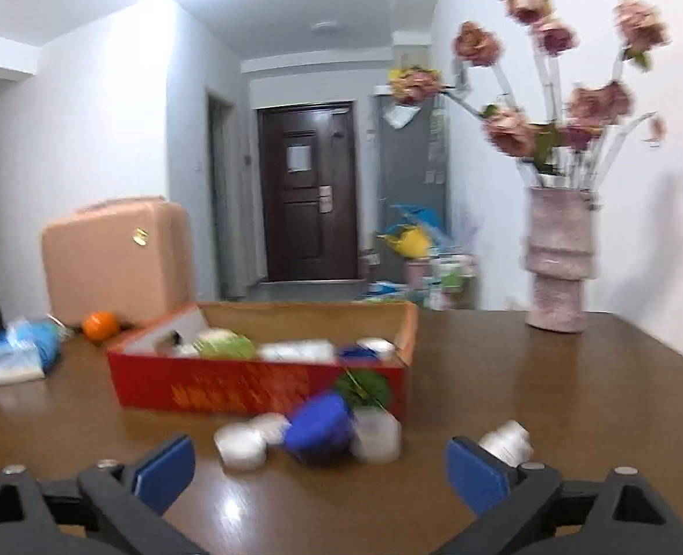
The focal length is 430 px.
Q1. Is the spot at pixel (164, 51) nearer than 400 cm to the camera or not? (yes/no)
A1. yes

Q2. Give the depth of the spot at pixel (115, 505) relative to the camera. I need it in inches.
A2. ~2.5 in

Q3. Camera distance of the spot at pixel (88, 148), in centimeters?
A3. ~282.7 cm

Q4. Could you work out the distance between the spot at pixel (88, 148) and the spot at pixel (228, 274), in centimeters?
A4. ~190.7 cm

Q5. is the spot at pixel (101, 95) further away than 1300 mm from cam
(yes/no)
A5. yes

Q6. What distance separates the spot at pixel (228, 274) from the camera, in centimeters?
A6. ~422.4 cm

